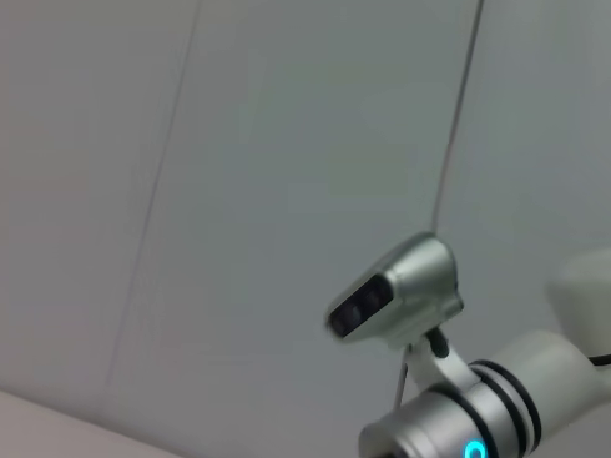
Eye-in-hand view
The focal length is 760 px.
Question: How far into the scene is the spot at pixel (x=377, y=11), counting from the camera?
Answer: Approximately 36.5 inches.

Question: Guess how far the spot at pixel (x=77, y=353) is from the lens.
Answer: It's 40.4 inches away.

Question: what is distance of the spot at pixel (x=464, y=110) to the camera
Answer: The spot at pixel (x=464, y=110) sits about 34.1 inches away.

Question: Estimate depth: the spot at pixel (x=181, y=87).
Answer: 40.2 inches, roughly.

